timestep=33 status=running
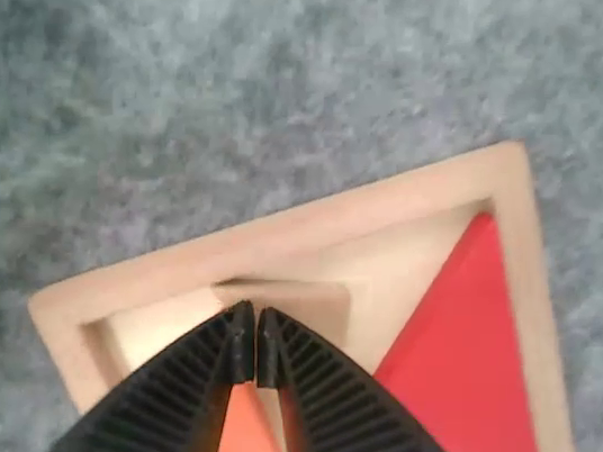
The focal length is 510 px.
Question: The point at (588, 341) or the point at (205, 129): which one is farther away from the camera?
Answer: point at (588, 341)

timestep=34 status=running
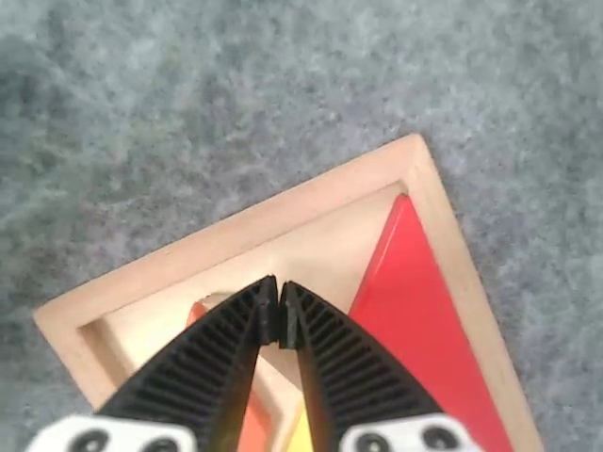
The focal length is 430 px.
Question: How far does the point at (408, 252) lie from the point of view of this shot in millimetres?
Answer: 127

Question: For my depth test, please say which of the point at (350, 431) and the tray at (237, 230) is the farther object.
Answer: tray at (237, 230)

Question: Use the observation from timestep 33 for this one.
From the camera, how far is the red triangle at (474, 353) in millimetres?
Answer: 135

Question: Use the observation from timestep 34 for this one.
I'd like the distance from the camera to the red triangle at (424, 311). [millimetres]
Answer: 131

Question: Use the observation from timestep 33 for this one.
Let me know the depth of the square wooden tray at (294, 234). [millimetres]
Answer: 126

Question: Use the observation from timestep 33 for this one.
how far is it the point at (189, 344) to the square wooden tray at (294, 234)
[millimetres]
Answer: 37

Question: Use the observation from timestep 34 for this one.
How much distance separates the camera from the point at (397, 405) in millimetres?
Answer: 83

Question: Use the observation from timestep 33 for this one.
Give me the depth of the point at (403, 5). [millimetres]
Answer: 118

